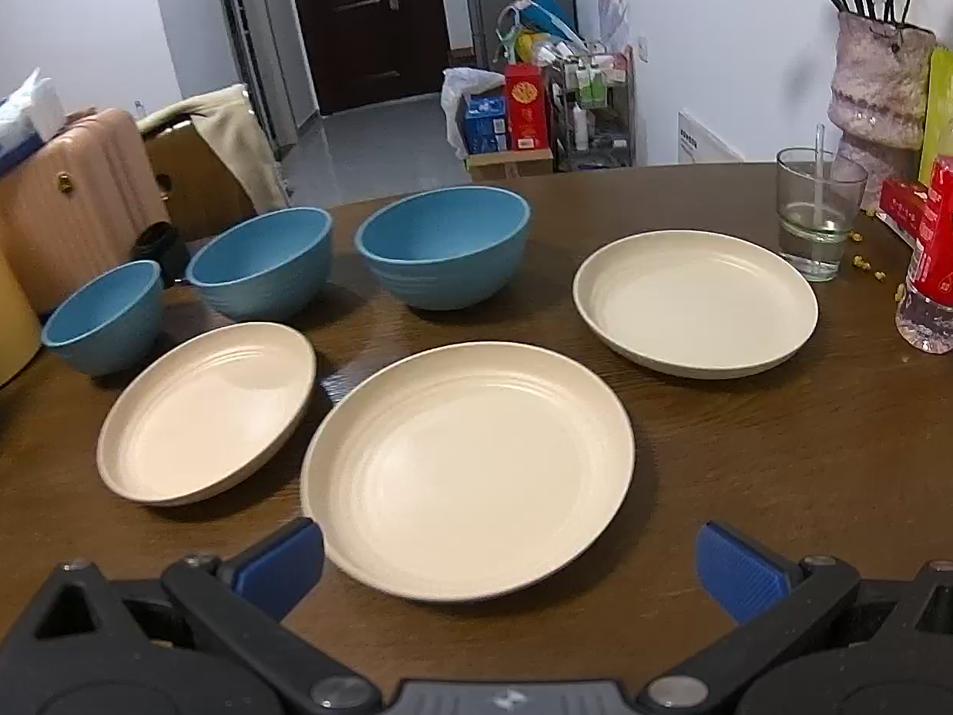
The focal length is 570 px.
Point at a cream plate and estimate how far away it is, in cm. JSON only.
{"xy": [222, 401], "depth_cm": 43.0}
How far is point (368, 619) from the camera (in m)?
0.285
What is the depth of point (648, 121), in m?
1.822
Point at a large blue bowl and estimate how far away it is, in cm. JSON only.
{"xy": [440, 230], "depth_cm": 53.5}
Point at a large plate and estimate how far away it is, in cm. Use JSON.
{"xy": [470, 467], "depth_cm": 35.2}
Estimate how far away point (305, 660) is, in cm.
6.0
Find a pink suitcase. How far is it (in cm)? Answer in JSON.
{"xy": [68, 216], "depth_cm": 53.2}
